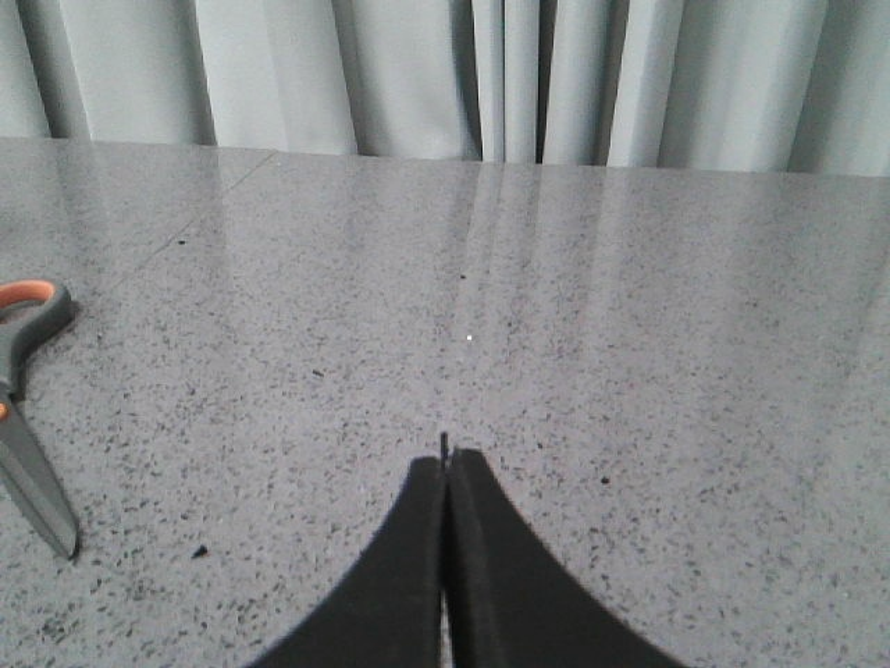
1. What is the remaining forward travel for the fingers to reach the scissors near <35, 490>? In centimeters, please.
around 9 cm
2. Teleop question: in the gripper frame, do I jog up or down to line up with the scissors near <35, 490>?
down
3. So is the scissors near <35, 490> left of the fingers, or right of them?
left
